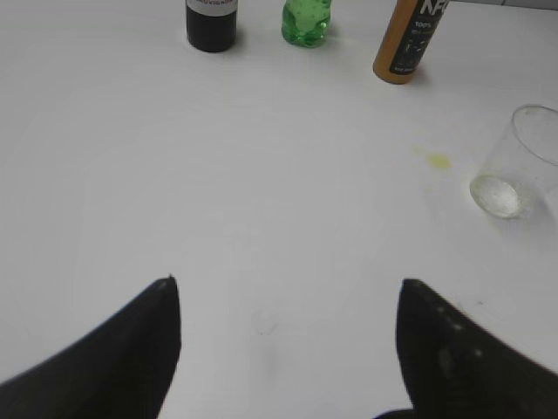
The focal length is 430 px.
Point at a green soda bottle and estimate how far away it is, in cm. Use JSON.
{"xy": [306, 22], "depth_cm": 49.9}
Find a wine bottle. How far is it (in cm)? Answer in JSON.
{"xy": [211, 24], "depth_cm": 47.4}
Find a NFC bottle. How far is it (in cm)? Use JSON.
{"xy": [410, 41], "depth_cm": 45.1}
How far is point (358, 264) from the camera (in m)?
0.355
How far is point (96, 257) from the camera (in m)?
0.339
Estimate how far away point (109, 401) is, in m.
0.077
